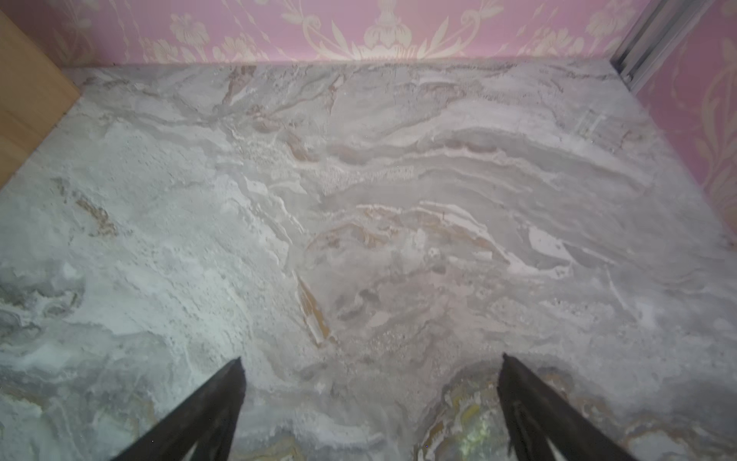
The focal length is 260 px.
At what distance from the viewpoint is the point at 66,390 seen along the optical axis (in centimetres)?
17.1

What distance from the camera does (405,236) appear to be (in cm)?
21.4

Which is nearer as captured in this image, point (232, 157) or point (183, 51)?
point (232, 157)

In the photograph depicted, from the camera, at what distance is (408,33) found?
0.345 m

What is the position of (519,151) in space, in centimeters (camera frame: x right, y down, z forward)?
(14.5, -6.7, 25.4)

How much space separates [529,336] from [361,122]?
239 mm

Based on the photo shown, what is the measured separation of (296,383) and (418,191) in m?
0.169

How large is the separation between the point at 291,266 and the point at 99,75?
418 millimetres

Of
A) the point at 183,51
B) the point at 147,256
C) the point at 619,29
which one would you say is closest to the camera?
the point at 147,256

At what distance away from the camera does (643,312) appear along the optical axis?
6.95 inches

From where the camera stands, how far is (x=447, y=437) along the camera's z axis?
0.149 meters

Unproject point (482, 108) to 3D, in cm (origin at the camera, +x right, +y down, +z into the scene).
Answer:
(12.4, -12.0, 28.7)

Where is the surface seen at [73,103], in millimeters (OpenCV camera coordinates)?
(-380, -145, 331)

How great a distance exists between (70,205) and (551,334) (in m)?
0.426

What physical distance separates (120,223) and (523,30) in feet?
1.631

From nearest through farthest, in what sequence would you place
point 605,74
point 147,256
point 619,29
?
point 147,256
point 605,74
point 619,29

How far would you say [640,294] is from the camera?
182 mm

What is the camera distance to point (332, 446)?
15.0 centimetres

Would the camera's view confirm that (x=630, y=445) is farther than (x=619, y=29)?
No

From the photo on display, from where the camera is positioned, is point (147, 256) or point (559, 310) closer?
point (559, 310)

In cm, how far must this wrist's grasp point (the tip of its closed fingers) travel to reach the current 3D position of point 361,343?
8.6

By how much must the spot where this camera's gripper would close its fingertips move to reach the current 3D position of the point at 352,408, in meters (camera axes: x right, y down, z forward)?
(-0.010, 0.055, 0.064)

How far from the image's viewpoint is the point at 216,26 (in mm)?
354

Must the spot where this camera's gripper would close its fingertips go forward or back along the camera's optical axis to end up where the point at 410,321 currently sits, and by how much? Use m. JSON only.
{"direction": "forward", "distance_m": 0.087}

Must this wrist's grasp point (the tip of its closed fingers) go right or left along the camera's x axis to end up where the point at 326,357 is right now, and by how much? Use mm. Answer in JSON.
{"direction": "left", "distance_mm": 28}

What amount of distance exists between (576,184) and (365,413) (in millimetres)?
245

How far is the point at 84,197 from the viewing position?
0.252 meters
